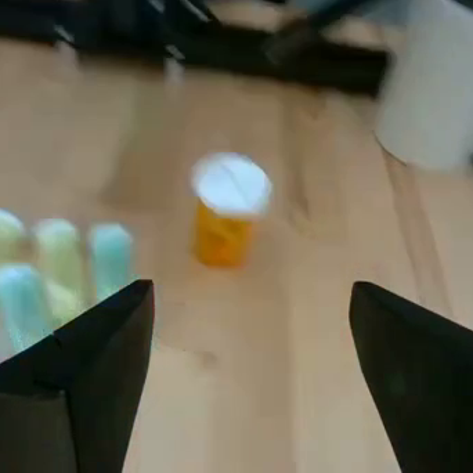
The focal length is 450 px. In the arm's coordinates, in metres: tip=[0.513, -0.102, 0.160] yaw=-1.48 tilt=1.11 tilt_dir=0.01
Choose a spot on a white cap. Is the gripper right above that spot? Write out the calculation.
White cap: at (231, 181)
Going straight down, the gripper lands: below the picture
Error right in the picture ≈ 0.014 m
Error up in the picture ≈ 0.144 m
Picture right, in the arm's axes = (cos(yaw), sin(yaw)) = (cos(-1.48), sin(-1.48)) = (0.091, -0.996)
Picture up, in the arm's axes = (-sin(yaw), cos(yaw)) = (0.996, 0.091)
Move = error right × picture right + error up × picture up = 0.014 × (0.091, -0.996) + 0.144 × (0.996, 0.091) = (0.145, -0.001) m
New position = tip + move = (0.513, -0.102) + (0.145, -0.001) = (0.658, -0.103) m
Length of the move = √(0.145² + (-0.001)²) = 0.145 m
Lined up (within 0.02 m)? 0.145 ≥ 0.02, so no
